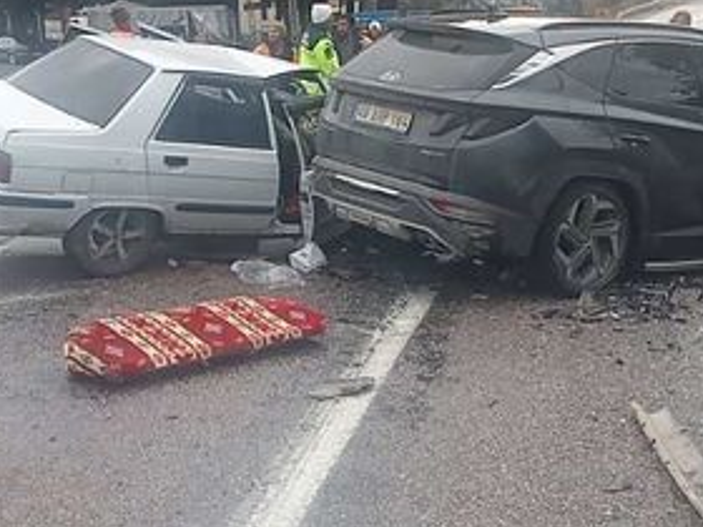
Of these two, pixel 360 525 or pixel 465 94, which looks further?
pixel 465 94

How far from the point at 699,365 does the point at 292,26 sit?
1001 inches

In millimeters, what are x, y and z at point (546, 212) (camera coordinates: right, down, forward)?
(1143, -304, 7371)

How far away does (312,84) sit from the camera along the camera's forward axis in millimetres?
9290

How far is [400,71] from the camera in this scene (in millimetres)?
7765

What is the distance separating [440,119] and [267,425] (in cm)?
259

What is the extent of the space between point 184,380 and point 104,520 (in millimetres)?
1666

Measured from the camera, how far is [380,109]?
7.72 meters

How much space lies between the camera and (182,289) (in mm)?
7913

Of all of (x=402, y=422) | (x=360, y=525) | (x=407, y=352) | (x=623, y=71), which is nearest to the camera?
(x=360, y=525)

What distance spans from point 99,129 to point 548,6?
15.1 m

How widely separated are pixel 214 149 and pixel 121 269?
101 centimetres

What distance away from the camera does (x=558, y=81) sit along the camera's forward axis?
24.5 ft

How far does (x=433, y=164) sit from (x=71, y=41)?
356 cm

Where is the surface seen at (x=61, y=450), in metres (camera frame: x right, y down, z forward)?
(-1.16, 0.75, 5.07)

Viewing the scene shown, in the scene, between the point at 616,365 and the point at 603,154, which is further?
the point at 603,154

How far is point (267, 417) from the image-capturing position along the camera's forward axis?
552 cm

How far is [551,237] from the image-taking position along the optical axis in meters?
7.46

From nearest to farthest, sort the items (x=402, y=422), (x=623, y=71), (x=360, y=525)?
1. (x=360, y=525)
2. (x=402, y=422)
3. (x=623, y=71)

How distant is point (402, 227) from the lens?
748 cm

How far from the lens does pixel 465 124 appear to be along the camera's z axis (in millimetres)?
7218

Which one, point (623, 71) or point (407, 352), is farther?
point (623, 71)

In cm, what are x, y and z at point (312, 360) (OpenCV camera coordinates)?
(-20, 49, 641)
